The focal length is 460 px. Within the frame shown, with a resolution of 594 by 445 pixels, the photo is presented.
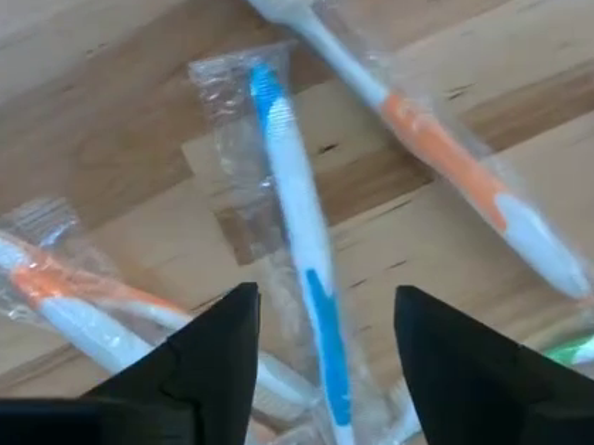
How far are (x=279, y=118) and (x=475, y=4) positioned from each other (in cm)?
6.6

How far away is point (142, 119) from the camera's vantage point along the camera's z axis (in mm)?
130

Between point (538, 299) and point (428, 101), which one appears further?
point (538, 299)

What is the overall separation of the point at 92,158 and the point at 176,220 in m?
0.030

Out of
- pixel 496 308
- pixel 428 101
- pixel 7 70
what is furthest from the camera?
pixel 496 308

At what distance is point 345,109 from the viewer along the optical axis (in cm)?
14.0

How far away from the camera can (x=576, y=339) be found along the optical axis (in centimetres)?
18.8

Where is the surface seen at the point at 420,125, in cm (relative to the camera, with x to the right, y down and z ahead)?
(3.8, -3.0, 14.5)

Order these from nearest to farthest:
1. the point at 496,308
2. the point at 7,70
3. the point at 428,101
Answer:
the point at 7,70, the point at 428,101, the point at 496,308

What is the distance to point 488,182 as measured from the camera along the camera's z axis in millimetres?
153

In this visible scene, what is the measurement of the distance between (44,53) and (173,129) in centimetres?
3.9

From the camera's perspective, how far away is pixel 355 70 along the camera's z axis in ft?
0.448

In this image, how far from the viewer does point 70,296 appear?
0.446 ft

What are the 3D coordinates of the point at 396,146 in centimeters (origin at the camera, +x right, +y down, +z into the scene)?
(3.1, -2.4, 14.7)

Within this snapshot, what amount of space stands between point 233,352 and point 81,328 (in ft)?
0.283

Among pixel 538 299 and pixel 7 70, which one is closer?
pixel 7 70

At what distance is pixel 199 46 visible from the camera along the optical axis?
0.416 ft

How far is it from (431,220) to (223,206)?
7.0 cm

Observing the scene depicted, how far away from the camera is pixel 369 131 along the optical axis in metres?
0.143

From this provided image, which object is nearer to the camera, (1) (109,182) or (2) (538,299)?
(1) (109,182)

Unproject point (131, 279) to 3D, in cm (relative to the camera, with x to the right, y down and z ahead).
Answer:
(-5.3, 1.8, 14.5)

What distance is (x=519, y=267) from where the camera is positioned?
0.170m

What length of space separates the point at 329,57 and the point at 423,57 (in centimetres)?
2.9
